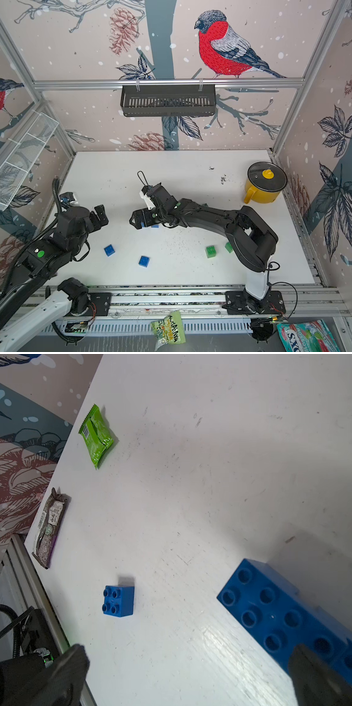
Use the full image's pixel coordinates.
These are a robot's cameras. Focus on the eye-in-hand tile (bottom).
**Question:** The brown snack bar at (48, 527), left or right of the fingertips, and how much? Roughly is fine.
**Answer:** 0.25 metres to the left

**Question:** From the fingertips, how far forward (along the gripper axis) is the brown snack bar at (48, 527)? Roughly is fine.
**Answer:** ~0.27 metres

